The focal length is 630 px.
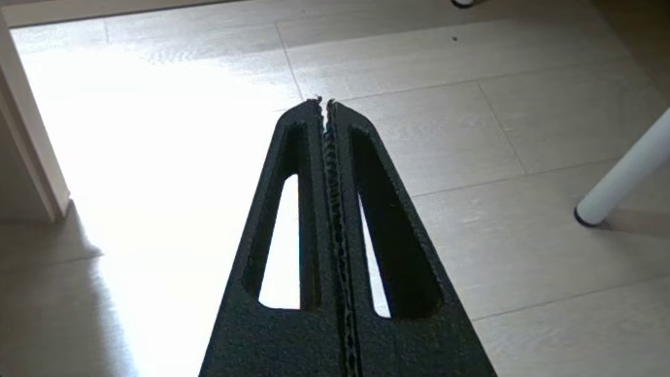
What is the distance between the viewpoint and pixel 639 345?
89.2cm

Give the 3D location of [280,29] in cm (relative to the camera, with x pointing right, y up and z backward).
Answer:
(-9.9, 27.9, -108.2)

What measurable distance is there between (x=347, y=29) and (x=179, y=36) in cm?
29.7

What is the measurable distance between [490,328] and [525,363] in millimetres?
60

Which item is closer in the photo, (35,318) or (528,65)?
(35,318)

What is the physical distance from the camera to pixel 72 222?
846 millimetres

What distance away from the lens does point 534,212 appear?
97.4 centimetres

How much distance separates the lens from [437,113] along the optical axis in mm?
1042

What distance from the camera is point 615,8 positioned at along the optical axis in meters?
1.23

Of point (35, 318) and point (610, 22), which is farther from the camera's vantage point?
point (610, 22)

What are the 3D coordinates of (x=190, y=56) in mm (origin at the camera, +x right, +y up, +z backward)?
(-245, 221, -1023)

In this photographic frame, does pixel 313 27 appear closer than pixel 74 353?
No

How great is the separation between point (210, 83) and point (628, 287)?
694 millimetres

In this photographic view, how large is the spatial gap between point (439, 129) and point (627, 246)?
1.050ft

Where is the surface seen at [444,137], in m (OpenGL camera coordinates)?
(0.171, 0.082, -1.019)

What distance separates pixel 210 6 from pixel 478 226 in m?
0.59

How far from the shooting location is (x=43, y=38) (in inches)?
39.25

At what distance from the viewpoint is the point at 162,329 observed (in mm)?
799

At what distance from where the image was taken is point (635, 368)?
876mm

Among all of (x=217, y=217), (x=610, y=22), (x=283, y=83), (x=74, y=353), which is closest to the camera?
(x=74, y=353)

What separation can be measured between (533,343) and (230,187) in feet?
1.53

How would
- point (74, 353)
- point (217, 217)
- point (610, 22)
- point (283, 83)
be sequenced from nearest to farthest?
1. point (74, 353)
2. point (217, 217)
3. point (283, 83)
4. point (610, 22)

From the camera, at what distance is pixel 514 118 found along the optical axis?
41.68 inches
